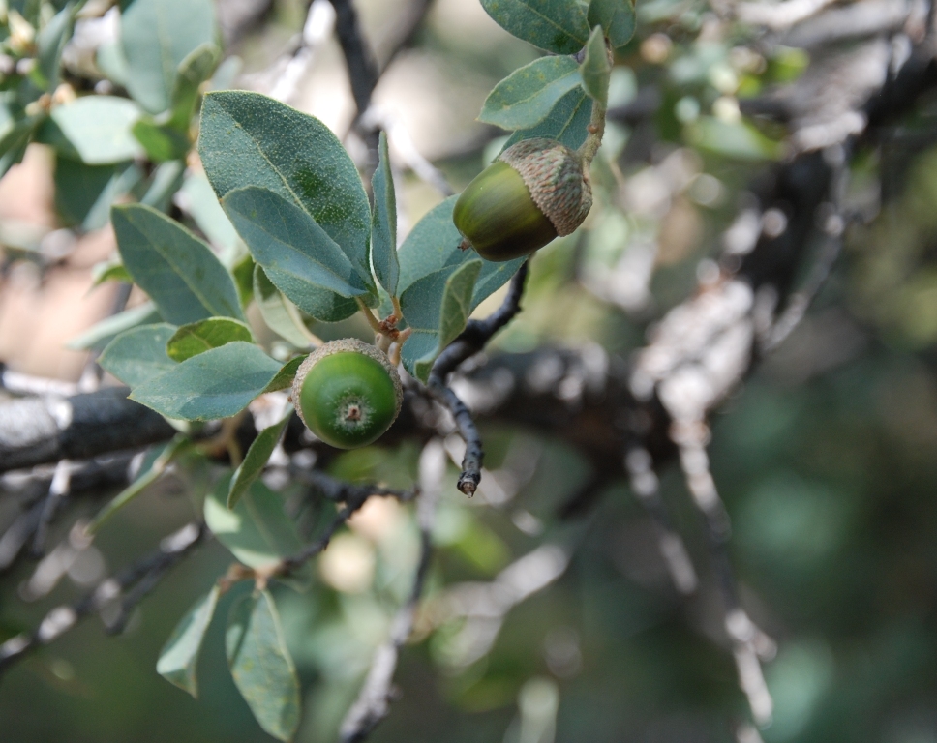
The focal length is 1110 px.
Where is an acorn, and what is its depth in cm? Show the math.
Position in the image: (524, 200)
Edge pixels: (461, 246), (582, 163)
Size in pixels = √((582 − 461)² + (246 − 163)²) = 147 px
Real size ≈ 1.9 cm
Distance from the camera = focal length × real size / size in pixels = 1110 × 1.9 / 147 = 14.3 cm
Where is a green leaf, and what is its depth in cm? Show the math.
Position in the image: (286, 164)
Edge pixels: (202, 101), (369, 230)
Size in pixels = √((369 − 202)² + (230 − 101)²) = 211 px
Real size ≈ 2.8 cm
Distance from the camera = focal length × real size / size in pixels = 1110 × 2.8 / 211 = 14.7 cm
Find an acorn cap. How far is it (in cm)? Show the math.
Position in the image: (344, 349)
Edge pixels: (296, 373), (392, 364)
Size in pixels = √((392 − 296)² + (373 − 364)²) = 96 px
Real size ≈ 1.3 cm
Distance from the camera = focal length × real size / size in pixels = 1110 × 1.3 / 96 = 15.0 cm
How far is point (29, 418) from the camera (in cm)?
19.0
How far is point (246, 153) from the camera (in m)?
0.148
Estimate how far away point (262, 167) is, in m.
0.149
